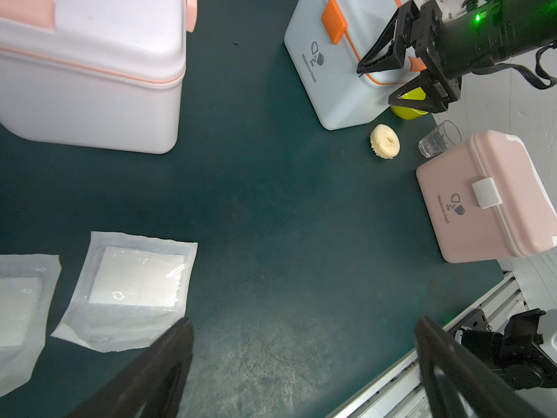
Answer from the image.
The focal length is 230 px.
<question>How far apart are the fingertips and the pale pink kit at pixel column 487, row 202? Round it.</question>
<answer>Roughly 44 centimetres.</answer>
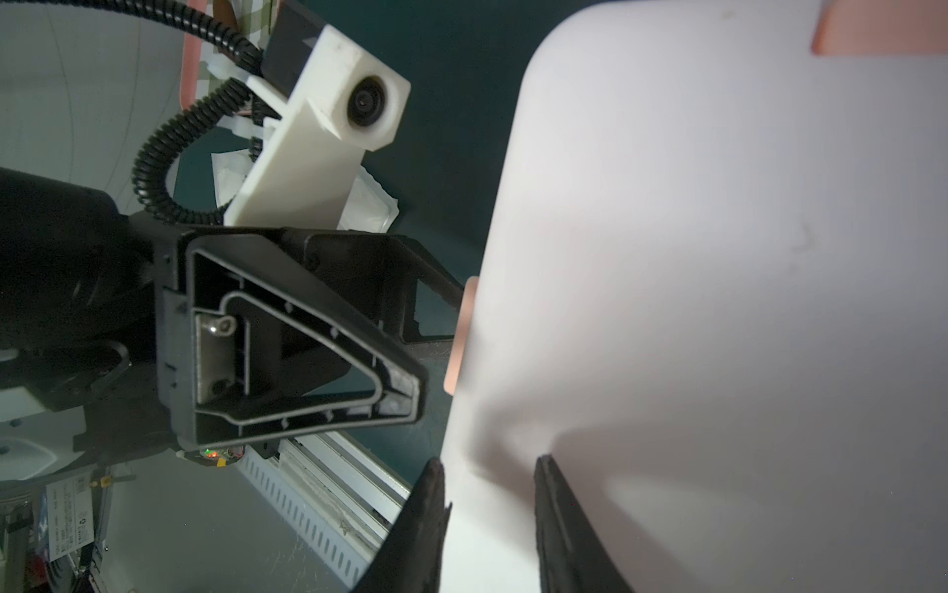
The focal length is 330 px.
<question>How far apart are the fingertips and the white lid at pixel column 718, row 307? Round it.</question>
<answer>Roughly 7 centimetres.</answer>
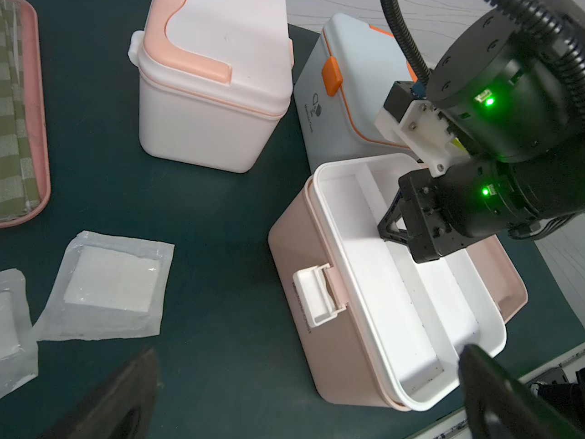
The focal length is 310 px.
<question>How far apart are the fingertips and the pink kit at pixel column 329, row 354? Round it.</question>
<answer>Roughly 24 centimetres.</answer>
